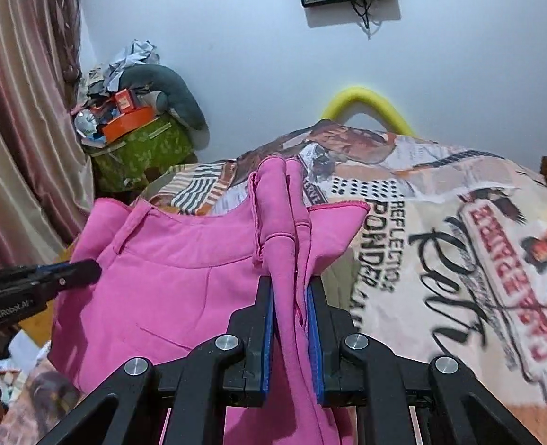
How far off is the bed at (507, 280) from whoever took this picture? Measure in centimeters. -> 28.6 centimeters.
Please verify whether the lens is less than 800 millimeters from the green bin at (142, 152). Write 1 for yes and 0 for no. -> 0
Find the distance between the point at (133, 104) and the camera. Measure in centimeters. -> 130.6 centimeters.
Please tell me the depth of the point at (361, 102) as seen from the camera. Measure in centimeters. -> 121.8 centimeters.
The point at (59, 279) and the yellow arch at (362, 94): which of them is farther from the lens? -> The yellow arch at (362, 94).
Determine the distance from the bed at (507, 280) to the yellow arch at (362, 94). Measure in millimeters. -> 1116 millimeters.
